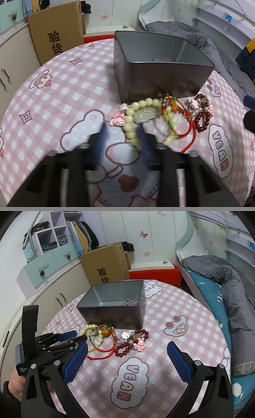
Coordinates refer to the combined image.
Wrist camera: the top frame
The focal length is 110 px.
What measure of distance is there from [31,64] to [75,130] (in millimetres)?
968

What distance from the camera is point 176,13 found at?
126.7cm

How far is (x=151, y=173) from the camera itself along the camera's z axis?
0.331ft

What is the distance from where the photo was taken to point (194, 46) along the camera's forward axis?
157 mm

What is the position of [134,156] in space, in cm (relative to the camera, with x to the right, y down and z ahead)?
(0.8, 5.8, 11.1)

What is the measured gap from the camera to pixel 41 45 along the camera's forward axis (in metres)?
0.643

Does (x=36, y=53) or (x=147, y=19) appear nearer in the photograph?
(x=36, y=53)

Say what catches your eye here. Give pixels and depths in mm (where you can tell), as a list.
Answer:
- grey metal box [160,73]: 114 mm
- round pink checked table [53,98]: 140 mm
- pale green bead bracelet [130,123]
- dark red bead bracelet [202,120]

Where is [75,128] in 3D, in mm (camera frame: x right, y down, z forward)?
(-62, 31, 121)

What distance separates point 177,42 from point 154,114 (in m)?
0.156

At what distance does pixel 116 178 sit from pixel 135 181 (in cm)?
1.9

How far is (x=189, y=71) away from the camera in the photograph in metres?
0.121

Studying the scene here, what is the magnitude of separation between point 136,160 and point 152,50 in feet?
0.615

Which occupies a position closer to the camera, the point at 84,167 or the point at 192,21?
the point at 84,167

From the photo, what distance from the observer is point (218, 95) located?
188 millimetres

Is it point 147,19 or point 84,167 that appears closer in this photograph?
point 84,167

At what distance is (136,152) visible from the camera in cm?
11.4

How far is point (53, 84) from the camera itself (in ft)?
0.507
